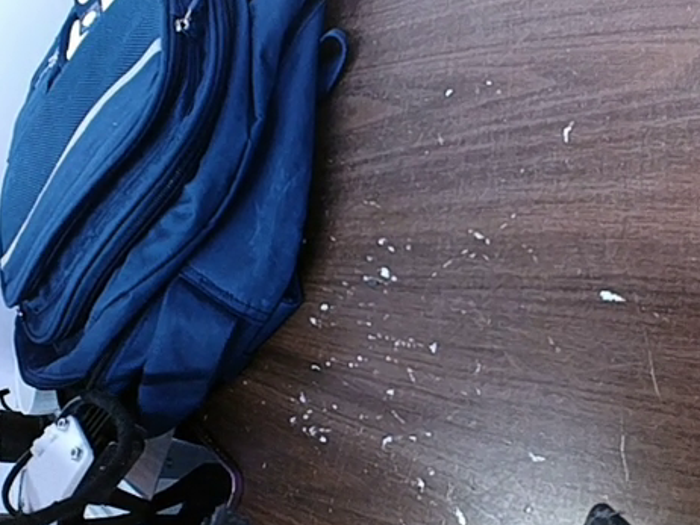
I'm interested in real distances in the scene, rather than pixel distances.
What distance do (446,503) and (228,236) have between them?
161mm

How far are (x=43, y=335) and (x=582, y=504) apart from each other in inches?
12.88

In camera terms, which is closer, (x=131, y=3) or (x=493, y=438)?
(x=493, y=438)

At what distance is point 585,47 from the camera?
188mm

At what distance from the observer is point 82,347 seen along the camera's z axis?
258 millimetres

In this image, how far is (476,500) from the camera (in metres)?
0.181

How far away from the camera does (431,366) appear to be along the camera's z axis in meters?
0.208

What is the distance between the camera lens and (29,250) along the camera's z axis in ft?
0.990

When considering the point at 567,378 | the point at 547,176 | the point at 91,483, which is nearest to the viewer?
the point at 567,378

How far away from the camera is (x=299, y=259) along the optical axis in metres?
0.278

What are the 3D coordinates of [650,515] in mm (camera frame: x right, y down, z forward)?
(98, 85, 136)

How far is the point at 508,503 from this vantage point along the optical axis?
171 mm

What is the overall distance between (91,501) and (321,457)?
4.83 inches

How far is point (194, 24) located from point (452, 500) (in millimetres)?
266

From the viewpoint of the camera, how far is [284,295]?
0.262 m

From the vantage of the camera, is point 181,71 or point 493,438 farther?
point 181,71

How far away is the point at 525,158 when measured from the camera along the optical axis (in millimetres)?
199

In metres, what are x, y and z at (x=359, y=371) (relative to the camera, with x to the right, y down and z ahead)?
(0.004, 0.050, 0.234)

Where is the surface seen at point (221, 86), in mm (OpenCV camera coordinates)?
(-67, -89, 249)

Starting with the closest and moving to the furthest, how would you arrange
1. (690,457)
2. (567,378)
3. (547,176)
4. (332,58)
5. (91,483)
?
1. (690,457)
2. (567,378)
3. (547,176)
4. (91,483)
5. (332,58)

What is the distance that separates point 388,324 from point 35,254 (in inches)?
8.47

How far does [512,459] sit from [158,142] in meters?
0.215
